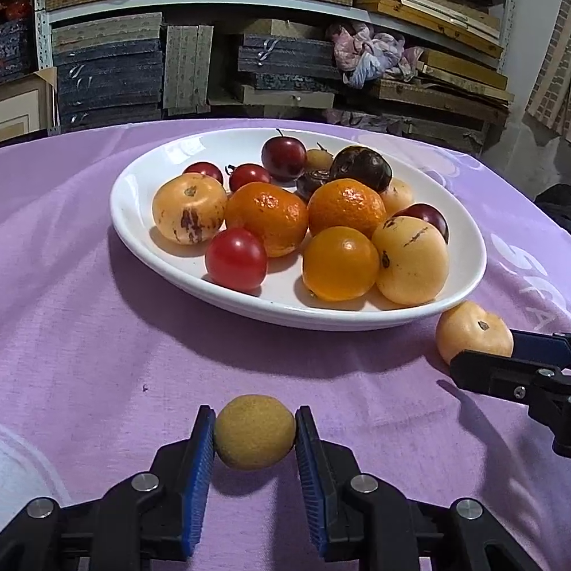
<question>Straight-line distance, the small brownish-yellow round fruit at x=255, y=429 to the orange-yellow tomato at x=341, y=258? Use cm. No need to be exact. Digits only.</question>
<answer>9</answer>
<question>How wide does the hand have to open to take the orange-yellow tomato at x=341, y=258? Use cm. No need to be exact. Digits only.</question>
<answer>4</answer>
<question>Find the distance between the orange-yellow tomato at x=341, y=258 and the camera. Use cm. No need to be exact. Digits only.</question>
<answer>16</answer>
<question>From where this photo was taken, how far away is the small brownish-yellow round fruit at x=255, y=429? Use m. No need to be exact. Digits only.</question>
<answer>0.11</answer>
